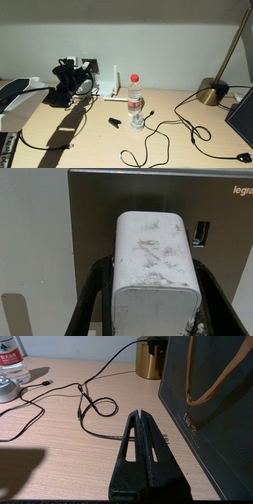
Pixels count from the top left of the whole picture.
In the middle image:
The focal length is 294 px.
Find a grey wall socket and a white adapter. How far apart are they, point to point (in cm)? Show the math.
Grey wall socket: pixel (239, 230), depth: about 13.9 cm
White adapter: pixel (154, 301), depth: about 10.0 cm
Difference across the image: about 5.4 cm
Depth difference = 13.9 - 10.0 = 3.9 cm
Total distance = sqrt(difference across the image^2 + depth difference^2) = sqrt(5.4^2 + 3.9^2) = 6.7 cm
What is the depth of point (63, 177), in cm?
13.2
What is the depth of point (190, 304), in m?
0.10
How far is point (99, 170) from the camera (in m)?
0.12
